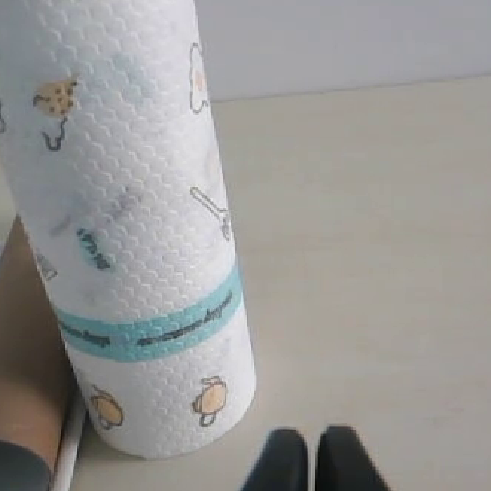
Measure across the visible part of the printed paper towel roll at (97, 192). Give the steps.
Actual size ≈ 7.7 cm
Edges: (22, 218), (218, 152)
Apparent size = √((218 - 22)² + (218 - 152)²) = 207 px
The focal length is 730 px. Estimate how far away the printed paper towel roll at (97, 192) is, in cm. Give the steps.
Distance = focal length × actual size / apparent size = 730 × 7.7 / 207 = 27.2 cm
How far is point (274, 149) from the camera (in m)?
0.583
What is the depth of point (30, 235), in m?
0.281
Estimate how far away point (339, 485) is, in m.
0.095
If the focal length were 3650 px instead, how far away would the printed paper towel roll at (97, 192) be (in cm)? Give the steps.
Distance = focal length × actual size / apparent size = 3650 × 7.7 / 207 = 135.8 cm
